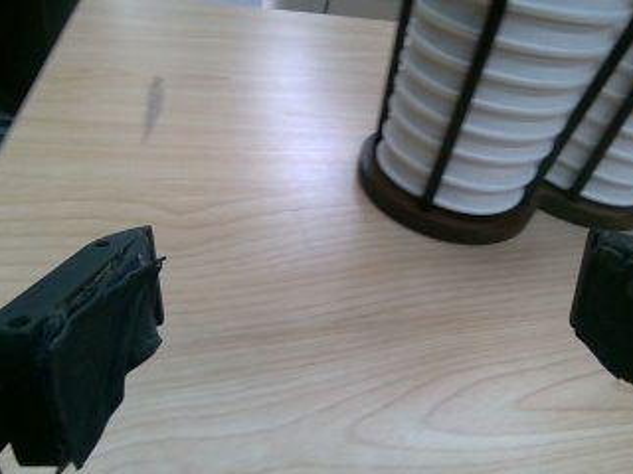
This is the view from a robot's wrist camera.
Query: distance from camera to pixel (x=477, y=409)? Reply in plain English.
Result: It's 0.157 m away.
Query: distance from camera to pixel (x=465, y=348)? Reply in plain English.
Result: It's 0.177 m away.
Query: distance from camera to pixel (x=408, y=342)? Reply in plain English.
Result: It's 0.175 m away.
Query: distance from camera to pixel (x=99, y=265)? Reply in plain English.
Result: It's 0.075 m away.
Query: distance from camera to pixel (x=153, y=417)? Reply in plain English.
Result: It's 0.139 m away.
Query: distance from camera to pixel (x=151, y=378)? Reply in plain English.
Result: It's 0.148 m away.
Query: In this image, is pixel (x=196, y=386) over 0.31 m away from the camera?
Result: no
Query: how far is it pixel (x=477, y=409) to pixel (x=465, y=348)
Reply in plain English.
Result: Approximately 0.027 m.
